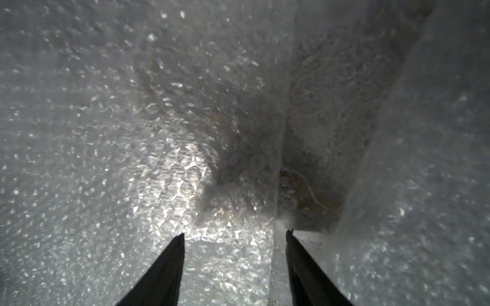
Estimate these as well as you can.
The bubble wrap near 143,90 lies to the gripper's left.
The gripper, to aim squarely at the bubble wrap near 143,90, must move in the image up.
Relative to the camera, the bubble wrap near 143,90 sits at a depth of 9.5 centimetres.
